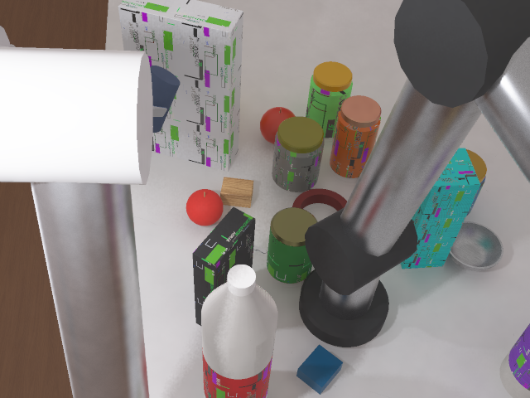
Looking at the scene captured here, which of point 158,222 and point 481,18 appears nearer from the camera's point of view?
point 481,18

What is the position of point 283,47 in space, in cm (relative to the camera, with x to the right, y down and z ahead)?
(4.1, -33.0, 145.6)

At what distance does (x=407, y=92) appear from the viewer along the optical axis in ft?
2.107

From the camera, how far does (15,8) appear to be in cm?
286.7

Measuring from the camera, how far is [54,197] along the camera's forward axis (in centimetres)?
49.3

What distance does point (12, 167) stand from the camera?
1.513 ft

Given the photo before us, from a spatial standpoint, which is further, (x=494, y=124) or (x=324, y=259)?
(x=324, y=259)

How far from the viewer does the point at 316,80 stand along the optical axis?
3.916 ft

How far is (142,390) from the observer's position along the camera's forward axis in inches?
26.23

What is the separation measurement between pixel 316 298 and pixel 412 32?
53.3 cm

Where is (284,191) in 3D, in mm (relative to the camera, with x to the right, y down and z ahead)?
(35, -13, 1191)

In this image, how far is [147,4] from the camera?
101.2 centimetres

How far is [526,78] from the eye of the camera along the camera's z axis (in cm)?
52.9

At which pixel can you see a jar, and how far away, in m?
(328,94), 1.195 m

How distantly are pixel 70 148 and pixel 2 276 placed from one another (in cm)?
171.4

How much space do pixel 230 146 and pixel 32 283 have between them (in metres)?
1.098

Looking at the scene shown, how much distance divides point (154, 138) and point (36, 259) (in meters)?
1.032

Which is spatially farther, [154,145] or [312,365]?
[154,145]
